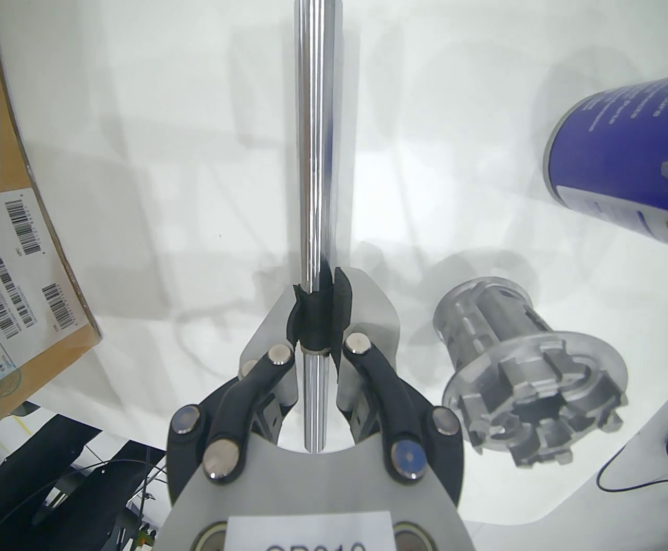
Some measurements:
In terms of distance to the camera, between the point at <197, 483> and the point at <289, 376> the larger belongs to the point at <289, 376>.
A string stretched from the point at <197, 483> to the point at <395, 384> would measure 0.05 meters.
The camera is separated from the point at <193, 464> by 0.06 meters.
